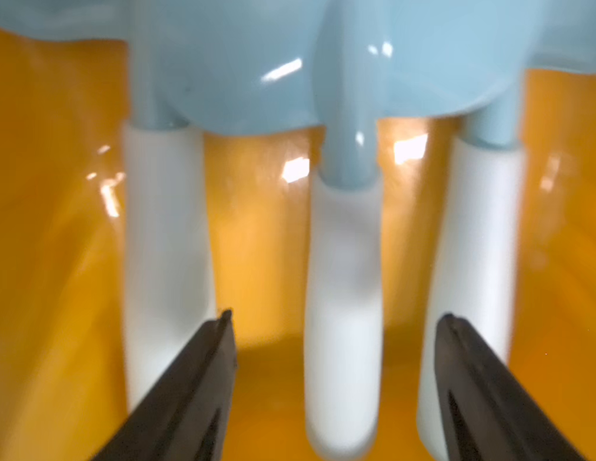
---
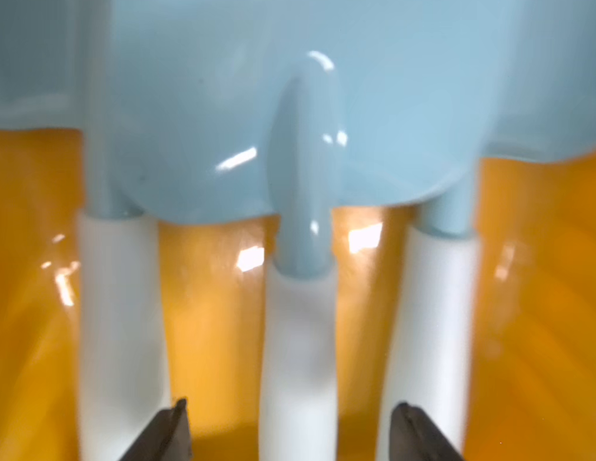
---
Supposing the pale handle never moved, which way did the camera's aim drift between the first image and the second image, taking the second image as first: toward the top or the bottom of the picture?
the bottom
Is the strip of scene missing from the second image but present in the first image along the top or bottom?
bottom
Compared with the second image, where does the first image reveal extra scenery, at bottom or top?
bottom
